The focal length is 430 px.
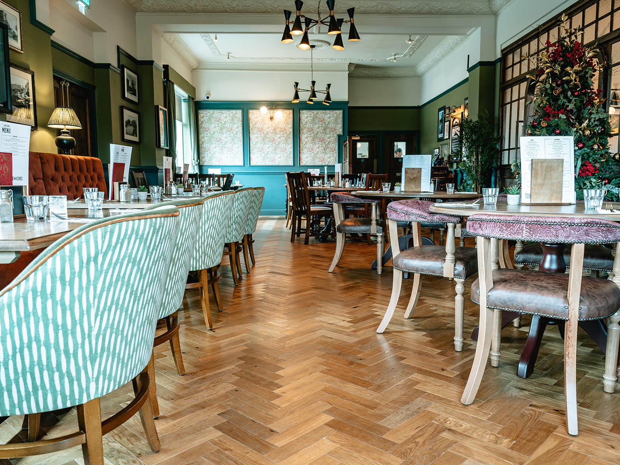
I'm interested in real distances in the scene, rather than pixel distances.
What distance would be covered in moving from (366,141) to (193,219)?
34.0ft

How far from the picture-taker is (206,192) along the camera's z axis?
5227mm

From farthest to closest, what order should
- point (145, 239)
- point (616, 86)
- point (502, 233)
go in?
point (616, 86) → point (502, 233) → point (145, 239)

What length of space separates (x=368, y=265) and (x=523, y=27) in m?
4.53

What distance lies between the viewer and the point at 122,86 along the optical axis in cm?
670

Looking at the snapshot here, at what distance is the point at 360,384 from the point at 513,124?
617 cm

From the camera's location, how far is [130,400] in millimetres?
1815

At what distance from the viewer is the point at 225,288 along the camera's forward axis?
12.2 feet

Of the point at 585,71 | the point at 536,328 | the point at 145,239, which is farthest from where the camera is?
the point at 585,71

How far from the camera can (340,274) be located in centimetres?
425

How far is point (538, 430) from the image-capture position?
1551 mm

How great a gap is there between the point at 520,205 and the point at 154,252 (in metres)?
1.94

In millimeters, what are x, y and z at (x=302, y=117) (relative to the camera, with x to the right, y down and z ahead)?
(-195, -2839, 10699)

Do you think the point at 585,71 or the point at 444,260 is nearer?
the point at 444,260

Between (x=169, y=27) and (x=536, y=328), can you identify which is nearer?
(x=536, y=328)

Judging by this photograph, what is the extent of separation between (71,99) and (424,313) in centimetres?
544

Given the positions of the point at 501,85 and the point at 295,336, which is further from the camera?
the point at 501,85

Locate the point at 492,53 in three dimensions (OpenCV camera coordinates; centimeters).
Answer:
(313, -306, 736)

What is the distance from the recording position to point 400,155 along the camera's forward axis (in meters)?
11.6

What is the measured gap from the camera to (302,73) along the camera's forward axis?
10.6 meters

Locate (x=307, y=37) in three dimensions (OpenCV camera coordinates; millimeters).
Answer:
(-35, -2392, 5298)

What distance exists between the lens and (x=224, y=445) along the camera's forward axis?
149 centimetres

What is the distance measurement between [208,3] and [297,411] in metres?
7.19
